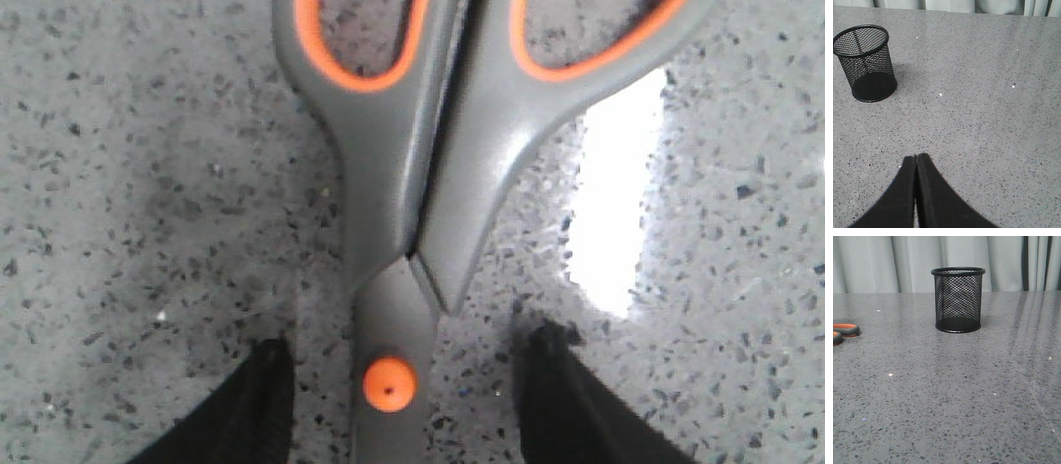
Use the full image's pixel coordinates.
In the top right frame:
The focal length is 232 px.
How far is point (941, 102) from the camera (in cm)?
37.7
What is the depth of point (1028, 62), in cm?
42.3
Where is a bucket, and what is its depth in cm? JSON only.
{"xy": [864, 63], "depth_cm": 33.5}
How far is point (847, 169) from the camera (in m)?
0.31
